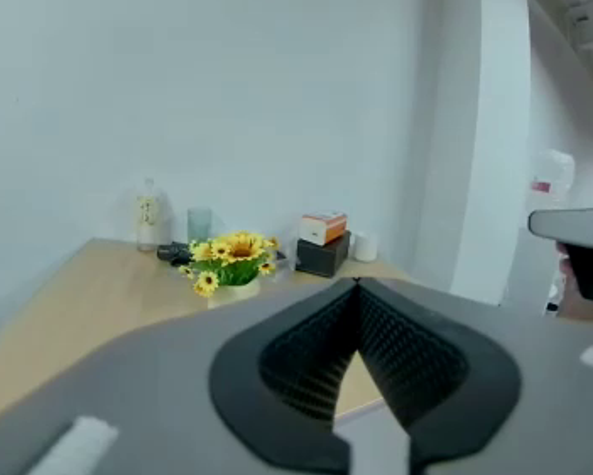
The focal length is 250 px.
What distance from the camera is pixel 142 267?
0.703m

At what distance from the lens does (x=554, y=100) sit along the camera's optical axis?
1.420 meters

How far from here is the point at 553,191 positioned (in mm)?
1044

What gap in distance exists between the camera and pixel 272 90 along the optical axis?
2.572ft

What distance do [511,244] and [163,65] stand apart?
5.869 ft

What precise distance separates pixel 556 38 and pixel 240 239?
3.478 m

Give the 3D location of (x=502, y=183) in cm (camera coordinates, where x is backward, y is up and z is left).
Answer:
(-95.7, 20.4, -98.4)

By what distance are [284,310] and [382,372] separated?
0.161 feet

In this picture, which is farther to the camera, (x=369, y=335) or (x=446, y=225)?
(x=446, y=225)

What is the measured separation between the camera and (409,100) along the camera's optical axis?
937mm

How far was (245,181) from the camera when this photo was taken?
0.873 metres

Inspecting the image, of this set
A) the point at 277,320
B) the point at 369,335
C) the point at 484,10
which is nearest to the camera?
the point at 277,320

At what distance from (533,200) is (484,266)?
2.159 ft

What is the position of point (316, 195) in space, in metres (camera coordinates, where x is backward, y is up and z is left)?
(-0.961, 0.157, -0.074)

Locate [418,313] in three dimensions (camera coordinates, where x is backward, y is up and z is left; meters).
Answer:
(-0.080, -0.027, -0.038)

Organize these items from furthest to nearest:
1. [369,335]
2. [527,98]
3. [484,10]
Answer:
[527,98], [484,10], [369,335]

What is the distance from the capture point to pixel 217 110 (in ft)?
2.504

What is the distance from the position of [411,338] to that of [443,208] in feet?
3.730

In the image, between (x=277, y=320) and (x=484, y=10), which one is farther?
(x=484, y=10)

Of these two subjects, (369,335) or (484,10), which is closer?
(369,335)

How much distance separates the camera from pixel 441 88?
94.0cm

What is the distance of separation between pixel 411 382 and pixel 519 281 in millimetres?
1756

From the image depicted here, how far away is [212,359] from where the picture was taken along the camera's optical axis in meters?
0.069
